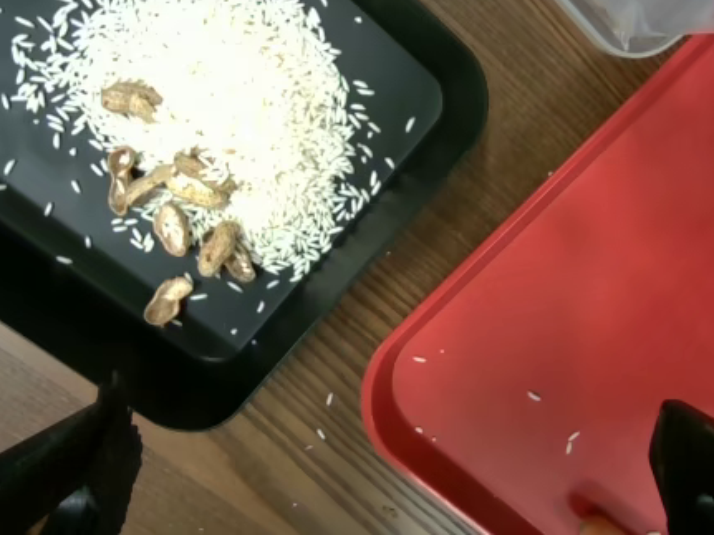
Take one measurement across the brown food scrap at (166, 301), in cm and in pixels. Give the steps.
Real size ≈ 2.5 cm
Edge pixels: (153, 323), (182, 277)
Apparent size = √((182 - 153)² + (323 - 277)²) = 54 px
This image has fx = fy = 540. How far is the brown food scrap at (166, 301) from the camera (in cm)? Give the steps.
Depth = focal length · real size / apparent size = 540 · 2.5 / 54 = 25.0 cm
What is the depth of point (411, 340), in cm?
25.3
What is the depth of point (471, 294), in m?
0.248
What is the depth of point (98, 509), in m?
0.084
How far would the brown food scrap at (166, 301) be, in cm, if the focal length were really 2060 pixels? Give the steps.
Depth = focal length · real size / apparent size = 2060 · 2.5 / 54 = 95.4 cm
